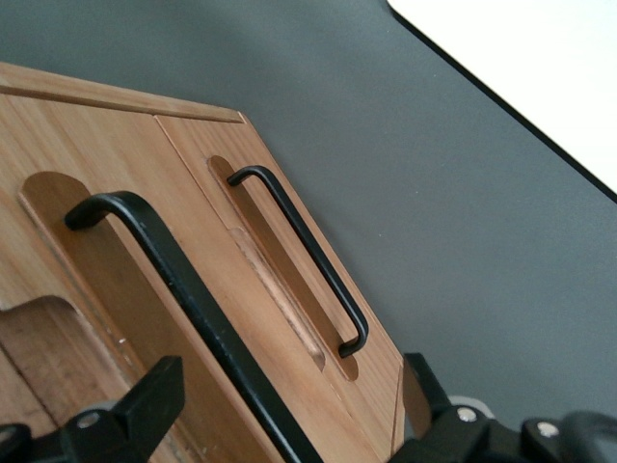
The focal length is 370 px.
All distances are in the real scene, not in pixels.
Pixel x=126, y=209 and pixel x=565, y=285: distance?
39.6 centimeters
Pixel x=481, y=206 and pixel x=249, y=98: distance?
26.7 centimeters
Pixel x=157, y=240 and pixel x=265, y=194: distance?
19.9 centimeters
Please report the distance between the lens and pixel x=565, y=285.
36.3 centimeters
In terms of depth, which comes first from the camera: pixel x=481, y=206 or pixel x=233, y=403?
pixel x=233, y=403
